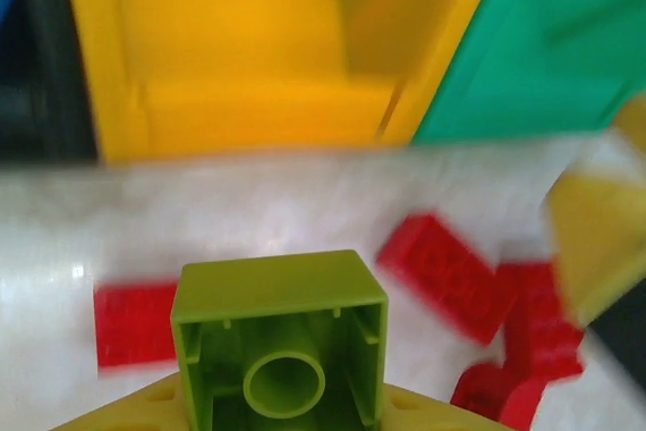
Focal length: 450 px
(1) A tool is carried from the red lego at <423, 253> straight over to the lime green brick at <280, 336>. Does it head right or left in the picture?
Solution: left
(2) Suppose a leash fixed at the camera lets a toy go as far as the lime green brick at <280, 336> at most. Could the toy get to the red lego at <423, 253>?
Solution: no
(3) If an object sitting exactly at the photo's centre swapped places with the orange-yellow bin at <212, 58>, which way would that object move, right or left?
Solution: left
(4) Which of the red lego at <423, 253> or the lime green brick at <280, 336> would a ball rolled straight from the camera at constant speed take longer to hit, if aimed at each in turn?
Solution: the red lego
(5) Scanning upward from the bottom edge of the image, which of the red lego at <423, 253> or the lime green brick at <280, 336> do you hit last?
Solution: the red lego
